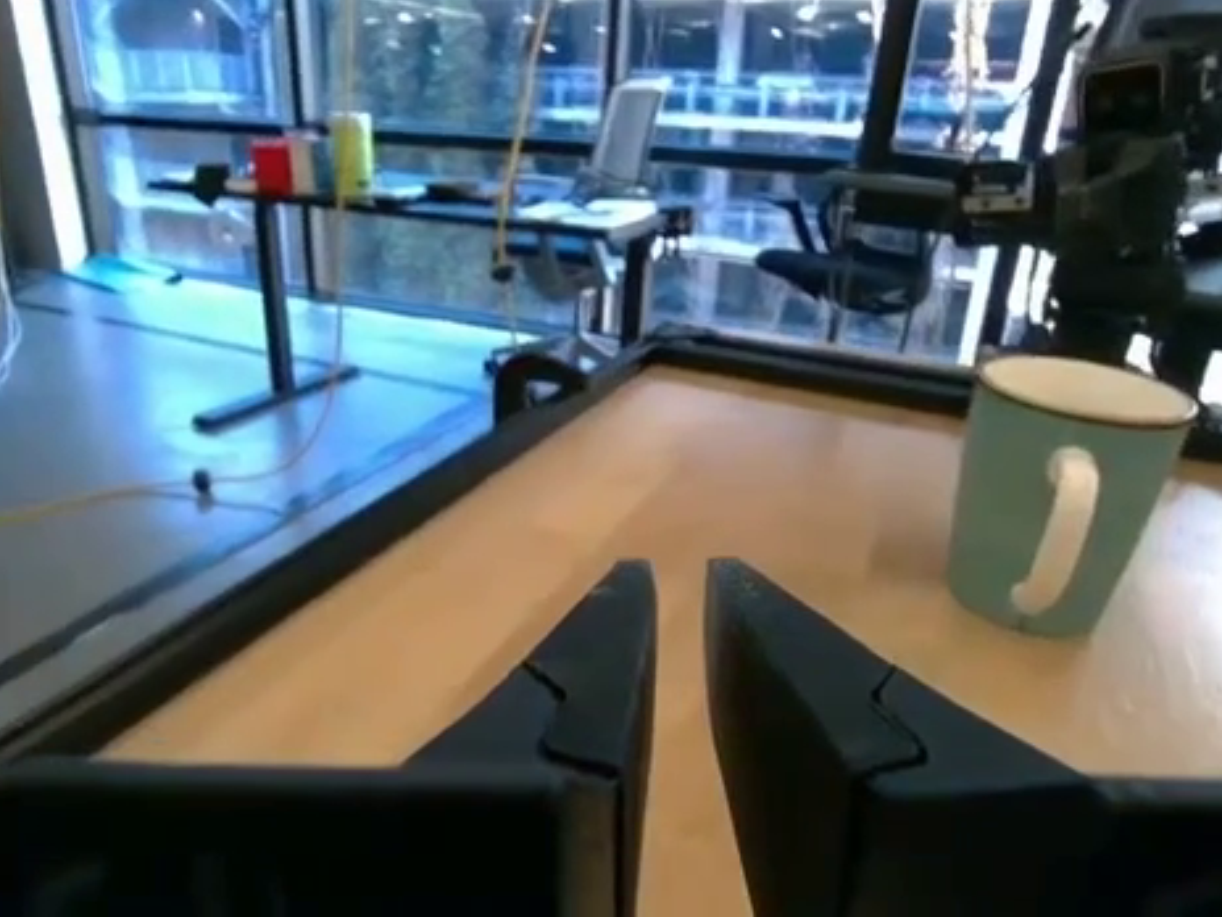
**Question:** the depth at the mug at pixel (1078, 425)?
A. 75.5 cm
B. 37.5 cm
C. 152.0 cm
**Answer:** B.

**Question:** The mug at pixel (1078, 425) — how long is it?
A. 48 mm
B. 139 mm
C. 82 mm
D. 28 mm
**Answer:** B.

